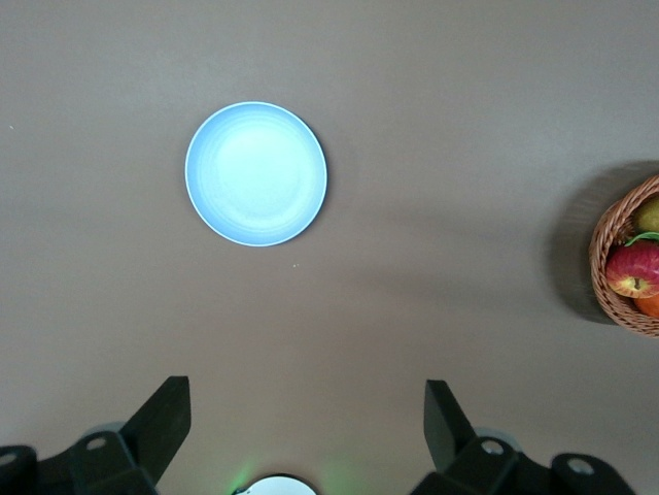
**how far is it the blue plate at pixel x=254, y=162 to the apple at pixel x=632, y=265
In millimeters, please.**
around 522 mm

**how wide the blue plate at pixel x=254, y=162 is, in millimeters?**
around 200 mm

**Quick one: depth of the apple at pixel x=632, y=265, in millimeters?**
around 506 mm

